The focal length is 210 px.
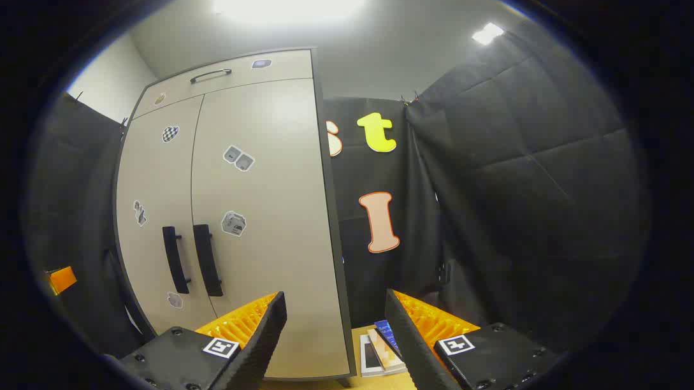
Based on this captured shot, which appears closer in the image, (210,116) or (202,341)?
(202,341)

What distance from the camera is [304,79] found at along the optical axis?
1.262ft

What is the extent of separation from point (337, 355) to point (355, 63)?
1.628 m

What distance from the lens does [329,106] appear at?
1.007m

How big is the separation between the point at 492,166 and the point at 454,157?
0.205 m

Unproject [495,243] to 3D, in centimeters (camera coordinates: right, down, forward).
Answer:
(54.2, 18.2, 57.9)

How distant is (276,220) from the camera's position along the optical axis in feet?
1.071

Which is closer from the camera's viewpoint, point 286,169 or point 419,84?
point 286,169

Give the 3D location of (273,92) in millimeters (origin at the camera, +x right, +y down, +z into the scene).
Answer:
(-152, -252, 365)

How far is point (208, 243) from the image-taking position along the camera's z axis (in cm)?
27.3

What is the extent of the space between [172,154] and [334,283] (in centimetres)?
44.1

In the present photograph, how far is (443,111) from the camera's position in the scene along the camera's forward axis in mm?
786

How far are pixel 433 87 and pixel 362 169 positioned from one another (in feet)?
1.988

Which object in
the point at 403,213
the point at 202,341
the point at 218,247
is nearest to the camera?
the point at 202,341

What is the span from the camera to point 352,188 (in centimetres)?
94.8

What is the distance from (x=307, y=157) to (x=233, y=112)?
19.9cm

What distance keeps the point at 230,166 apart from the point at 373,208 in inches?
28.67

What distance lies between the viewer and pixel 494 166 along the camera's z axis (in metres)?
0.565

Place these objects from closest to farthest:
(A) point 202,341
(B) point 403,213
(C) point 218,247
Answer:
(A) point 202,341, (C) point 218,247, (B) point 403,213

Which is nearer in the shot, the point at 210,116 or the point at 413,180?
the point at 210,116

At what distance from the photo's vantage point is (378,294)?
2.978 ft

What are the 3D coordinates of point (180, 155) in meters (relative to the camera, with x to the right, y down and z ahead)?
(-0.333, -0.101, 0.306)

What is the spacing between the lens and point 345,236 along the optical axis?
2.958 feet
